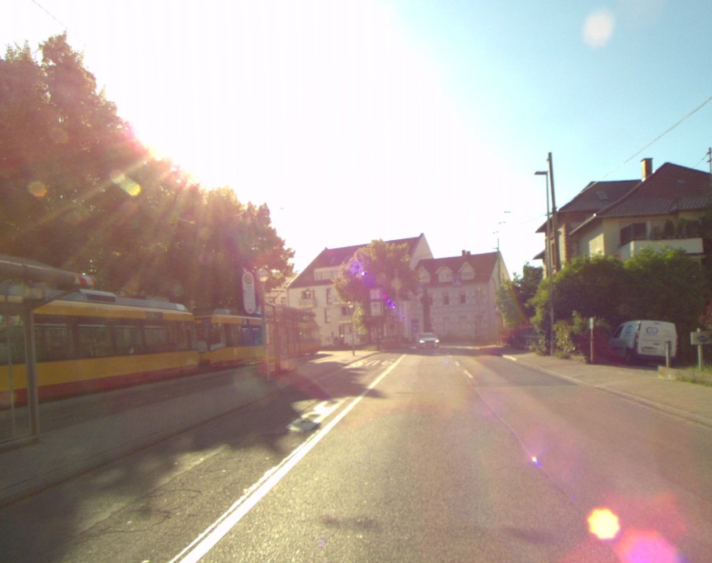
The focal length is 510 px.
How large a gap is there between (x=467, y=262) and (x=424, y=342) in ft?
96.7

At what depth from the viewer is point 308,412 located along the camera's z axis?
36.1 ft

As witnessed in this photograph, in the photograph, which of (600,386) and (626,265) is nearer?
(600,386)

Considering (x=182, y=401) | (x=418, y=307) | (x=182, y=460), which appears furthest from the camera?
(x=418, y=307)

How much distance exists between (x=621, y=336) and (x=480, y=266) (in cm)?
5537

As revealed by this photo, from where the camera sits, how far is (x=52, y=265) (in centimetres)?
2252

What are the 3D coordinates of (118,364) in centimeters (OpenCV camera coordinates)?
(-771, 285, 1806)

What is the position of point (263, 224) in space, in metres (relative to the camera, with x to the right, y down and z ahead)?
(-6.66, -4.12, 41.28)

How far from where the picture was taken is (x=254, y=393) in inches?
582

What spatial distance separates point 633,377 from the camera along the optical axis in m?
13.4

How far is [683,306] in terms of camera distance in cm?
2053

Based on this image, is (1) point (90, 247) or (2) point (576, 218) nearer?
(1) point (90, 247)

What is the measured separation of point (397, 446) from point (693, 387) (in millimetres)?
7803

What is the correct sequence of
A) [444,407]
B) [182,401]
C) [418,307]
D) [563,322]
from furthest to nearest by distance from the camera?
[418,307] > [563,322] > [182,401] > [444,407]

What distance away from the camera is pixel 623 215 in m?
26.3

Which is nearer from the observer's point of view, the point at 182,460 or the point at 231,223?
the point at 182,460

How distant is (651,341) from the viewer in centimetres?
1777

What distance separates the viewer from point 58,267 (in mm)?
22897

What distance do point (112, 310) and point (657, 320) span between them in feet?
71.6

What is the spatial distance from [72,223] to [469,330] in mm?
56017

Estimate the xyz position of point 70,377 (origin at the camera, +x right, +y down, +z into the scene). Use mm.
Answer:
(-8057, 2868, 15792)

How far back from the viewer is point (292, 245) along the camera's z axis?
1726 inches

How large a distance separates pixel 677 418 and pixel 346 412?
6320 millimetres
